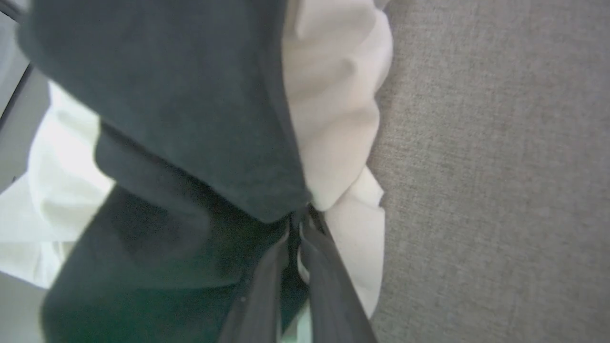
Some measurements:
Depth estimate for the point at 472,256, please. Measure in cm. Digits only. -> 9.1
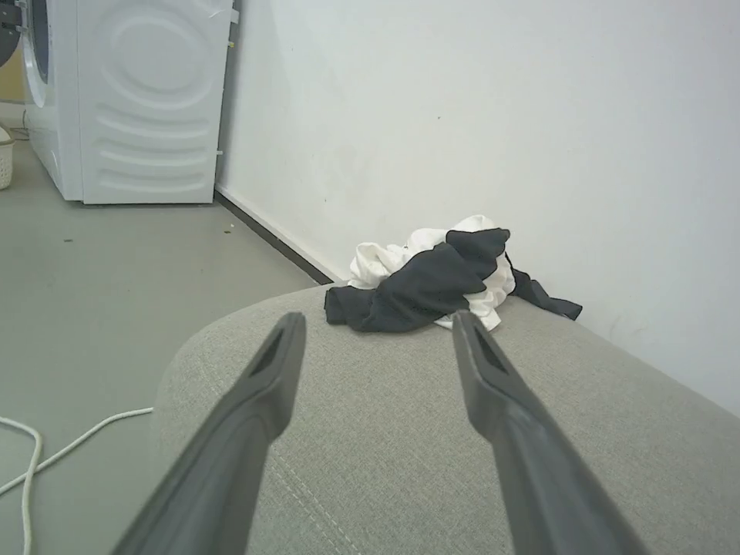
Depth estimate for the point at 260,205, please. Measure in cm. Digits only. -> 149.8
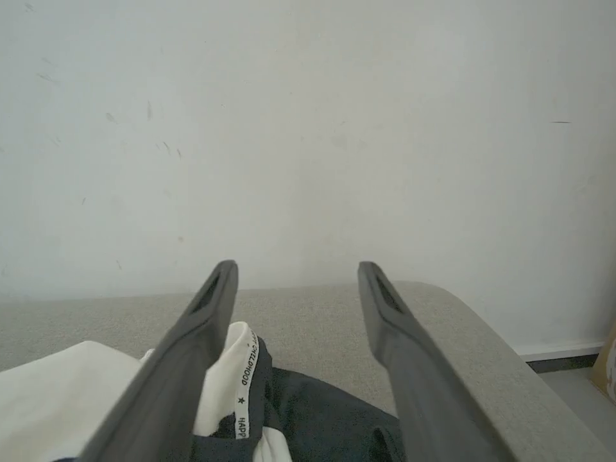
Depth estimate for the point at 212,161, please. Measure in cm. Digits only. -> 52.2
